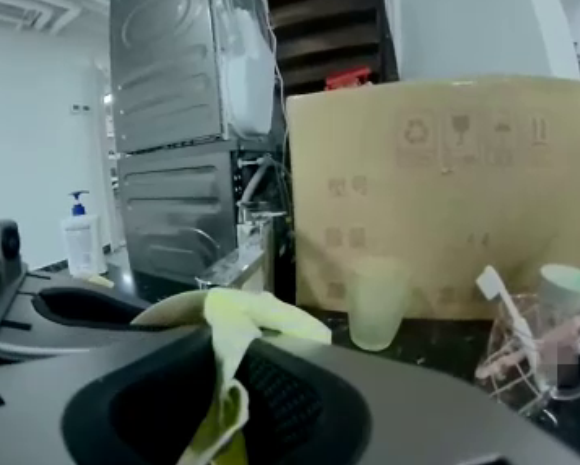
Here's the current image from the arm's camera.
Relative to the camera, the yellow-green cloth near (236,330) sits at a depth of 99 millimetres.
Relative to the camera, pixel (44,80) sits at a depth of 1125 millimetres.
Relative to the camera, pixel (98,70) sits at a depth of 1594 millimetres.
Relative to the camera, pixel (220,148) sits at a depth of 620 millimetres.
Relative to the camera, pixel (354,221) sits at a depth of 355 millimetres.
Relative to the camera, pixel (184,265) sits at a depth of 768 millimetres.
Measured point to point, the yellow-green cloth near (236,330) and pixel (98,70) are 2848 millimetres apart.
From the viewpoint of this photo, pixel (85,148) is 1640 millimetres away.
